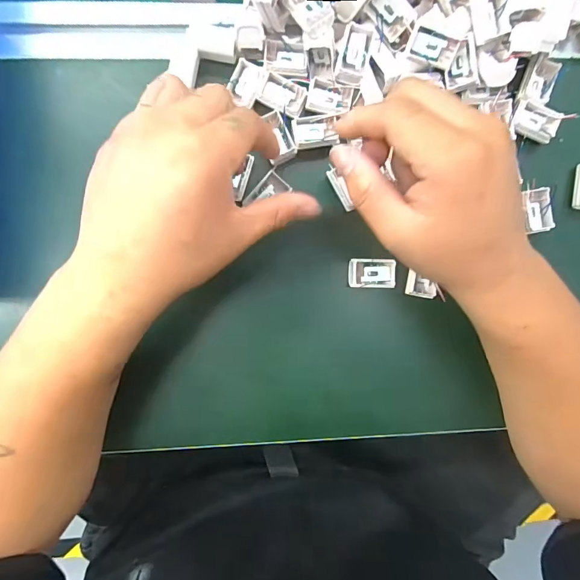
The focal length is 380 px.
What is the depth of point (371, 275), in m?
0.291
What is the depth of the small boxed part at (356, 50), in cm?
27.1
